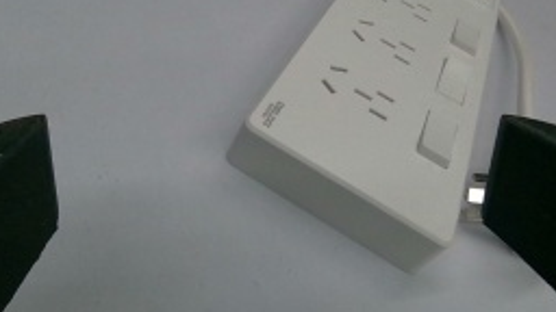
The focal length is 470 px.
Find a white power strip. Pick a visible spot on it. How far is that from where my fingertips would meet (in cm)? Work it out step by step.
Where the fingertips would meet: at (281, 157), depth ≈ 11.2 cm
White power strip: at (355, 139), depth ≈ 18.3 cm
Forward = object depth - fingertip depth = 18.3 - 11.2 = 7.1 cm
Right of the fingertips ≈ 3.5 cm
Down from the fingertips ≈ -0.3 cm
Straight-line distance = √(forward² + right² + down²) = √(7.1² + 3.5² + (-0.3)²) = 7.9 cm
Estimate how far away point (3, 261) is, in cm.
7.6
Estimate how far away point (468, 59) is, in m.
0.239
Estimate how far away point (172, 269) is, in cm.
15.8
